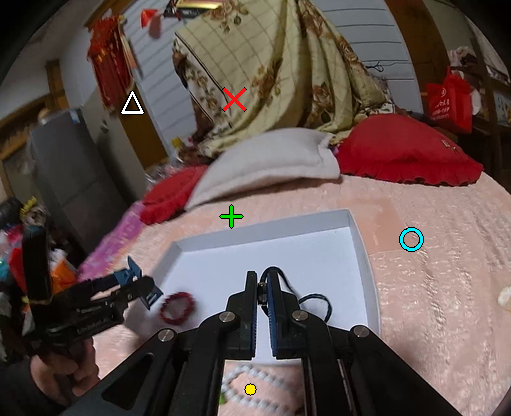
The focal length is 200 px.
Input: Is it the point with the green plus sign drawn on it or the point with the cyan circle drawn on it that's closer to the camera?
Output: point with the cyan circle drawn on it
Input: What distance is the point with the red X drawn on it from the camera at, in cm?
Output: 90.7
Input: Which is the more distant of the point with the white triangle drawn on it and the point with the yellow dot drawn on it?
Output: point with the white triangle drawn on it
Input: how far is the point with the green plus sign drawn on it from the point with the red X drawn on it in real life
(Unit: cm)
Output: 81.7
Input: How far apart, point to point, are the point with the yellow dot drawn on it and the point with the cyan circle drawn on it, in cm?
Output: 27.0
